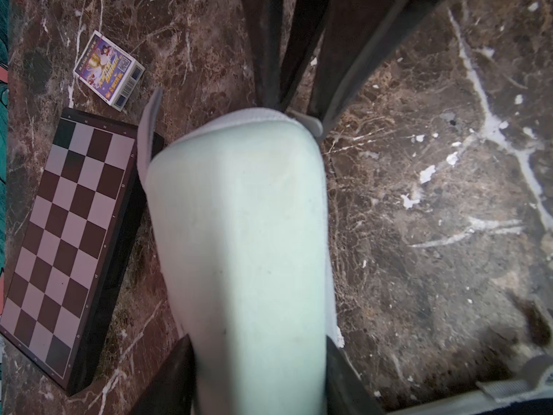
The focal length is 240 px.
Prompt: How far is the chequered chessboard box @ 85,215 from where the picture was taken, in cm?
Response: 27.7 cm

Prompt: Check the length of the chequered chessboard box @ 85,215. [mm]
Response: 279 mm

